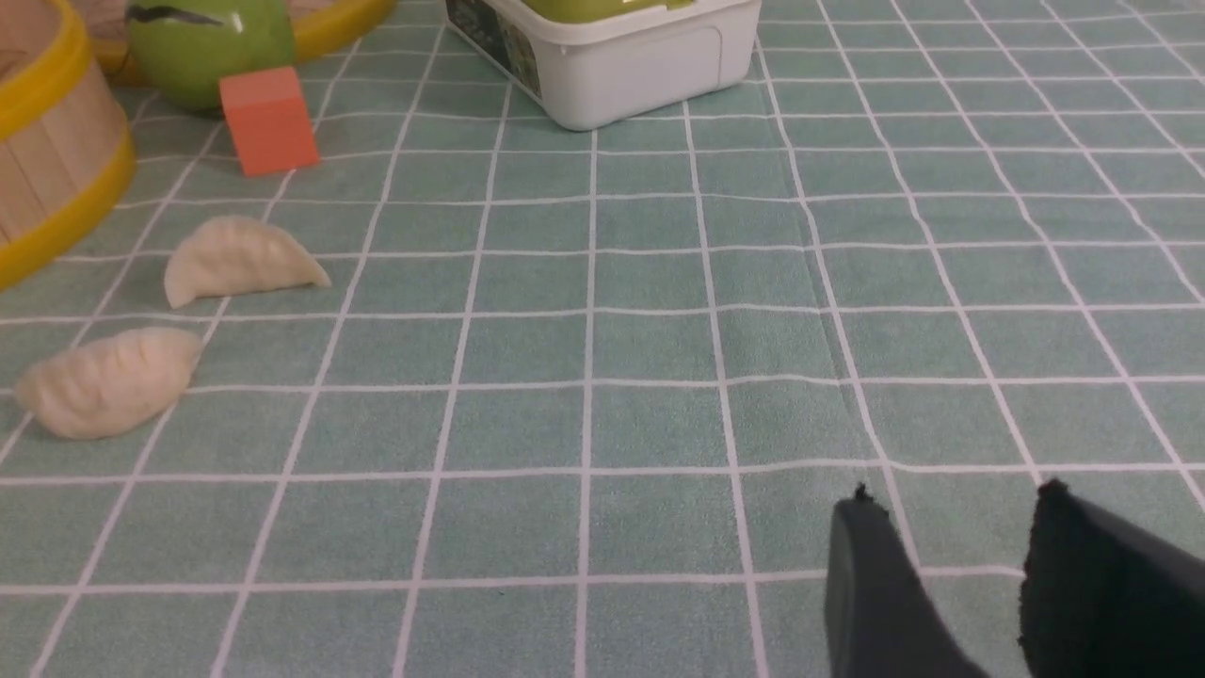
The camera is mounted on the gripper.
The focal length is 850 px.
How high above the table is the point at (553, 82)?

2.5 centimeters

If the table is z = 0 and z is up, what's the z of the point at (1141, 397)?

0.0 centimeters

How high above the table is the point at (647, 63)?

3.0 centimeters

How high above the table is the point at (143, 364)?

1.9 centimeters

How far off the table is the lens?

21.6 centimeters

